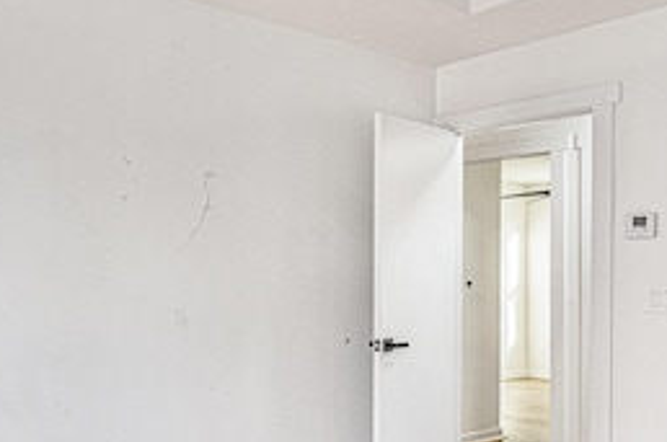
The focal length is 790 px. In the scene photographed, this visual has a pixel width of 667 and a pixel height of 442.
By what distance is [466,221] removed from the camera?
6.35 metres

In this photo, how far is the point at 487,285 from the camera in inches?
254

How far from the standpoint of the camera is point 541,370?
10.6 meters

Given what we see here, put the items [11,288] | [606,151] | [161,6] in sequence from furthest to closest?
[606,151], [161,6], [11,288]

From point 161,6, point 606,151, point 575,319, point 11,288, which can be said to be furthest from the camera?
point 575,319

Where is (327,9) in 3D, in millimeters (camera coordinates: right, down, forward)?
(-55, -930, 3645)

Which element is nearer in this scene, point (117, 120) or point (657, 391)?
point (117, 120)

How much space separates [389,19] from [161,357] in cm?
186

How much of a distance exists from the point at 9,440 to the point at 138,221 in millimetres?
1002

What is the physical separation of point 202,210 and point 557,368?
2.93m

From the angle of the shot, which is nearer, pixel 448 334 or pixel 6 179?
pixel 6 179

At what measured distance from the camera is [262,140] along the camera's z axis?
12.1ft

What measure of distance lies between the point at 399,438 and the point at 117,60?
88.0 inches

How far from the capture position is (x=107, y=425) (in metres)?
2.99

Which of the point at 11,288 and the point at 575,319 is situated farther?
the point at 575,319

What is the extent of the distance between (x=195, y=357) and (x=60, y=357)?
2.16 ft

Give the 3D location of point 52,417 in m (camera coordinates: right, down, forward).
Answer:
(-1.06, 0.74, 2.81)

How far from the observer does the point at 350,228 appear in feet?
13.5

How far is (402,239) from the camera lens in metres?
4.08

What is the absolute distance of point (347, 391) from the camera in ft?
13.3

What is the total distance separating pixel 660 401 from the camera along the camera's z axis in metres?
3.72

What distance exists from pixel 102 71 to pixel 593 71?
2293 mm

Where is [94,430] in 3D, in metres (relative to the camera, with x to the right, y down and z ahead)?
(-0.94, 0.82, 2.95)
